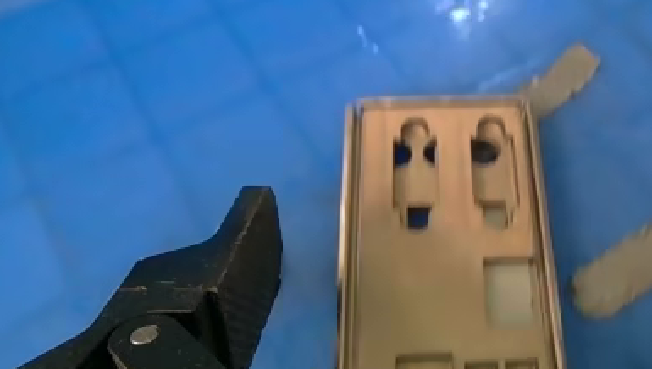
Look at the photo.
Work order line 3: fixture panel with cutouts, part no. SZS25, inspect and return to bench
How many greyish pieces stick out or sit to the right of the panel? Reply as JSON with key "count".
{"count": 2}
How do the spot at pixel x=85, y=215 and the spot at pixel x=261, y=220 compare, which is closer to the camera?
spot at pixel x=261, y=220
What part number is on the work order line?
SZS25
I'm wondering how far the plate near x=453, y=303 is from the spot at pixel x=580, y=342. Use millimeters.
29
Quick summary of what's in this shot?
A black gripper jaw is next to a tan, metallic-looking rectangular panel with shaped cutouts on a blue surface, with some greyish material near the panel.
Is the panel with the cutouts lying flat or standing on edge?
Lying flat
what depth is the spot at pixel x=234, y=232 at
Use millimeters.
137
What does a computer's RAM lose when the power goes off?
Ordinary RAM is volatile, so it loses the data stored in it.
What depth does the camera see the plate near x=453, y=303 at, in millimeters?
151
